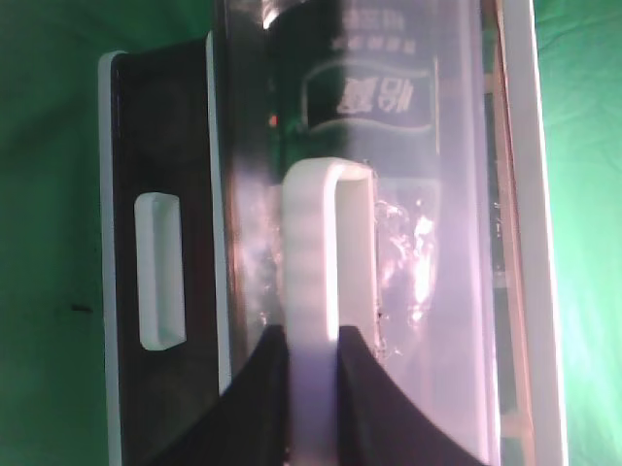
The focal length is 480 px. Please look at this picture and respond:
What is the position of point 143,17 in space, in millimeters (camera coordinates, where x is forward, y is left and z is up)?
(379, 134, 156)

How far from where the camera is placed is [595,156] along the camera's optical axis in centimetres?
42.0

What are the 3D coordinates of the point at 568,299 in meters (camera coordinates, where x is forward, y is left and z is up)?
(0.412, -0.218, -0.072)

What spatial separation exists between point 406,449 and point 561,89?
0.448 m

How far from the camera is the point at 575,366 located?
0.404 meters

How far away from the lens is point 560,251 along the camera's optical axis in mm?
419

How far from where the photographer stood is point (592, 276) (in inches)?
16.13

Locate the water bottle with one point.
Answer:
[374, 87]

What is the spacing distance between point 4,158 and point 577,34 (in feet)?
1.516

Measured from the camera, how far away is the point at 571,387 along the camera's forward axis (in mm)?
403

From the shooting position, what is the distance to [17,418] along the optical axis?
0.805ft

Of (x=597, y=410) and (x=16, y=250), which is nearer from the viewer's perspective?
(x=16, y=250)

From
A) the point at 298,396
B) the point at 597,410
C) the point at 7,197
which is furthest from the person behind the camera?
the point at 597,410

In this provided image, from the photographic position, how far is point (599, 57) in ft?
1.402

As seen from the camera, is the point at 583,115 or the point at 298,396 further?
the point at 583,115

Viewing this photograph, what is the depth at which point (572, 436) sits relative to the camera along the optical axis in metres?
0.399

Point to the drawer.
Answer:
(447, 291)

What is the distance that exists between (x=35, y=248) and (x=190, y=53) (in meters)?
0.162

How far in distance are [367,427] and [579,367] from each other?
1.330ft
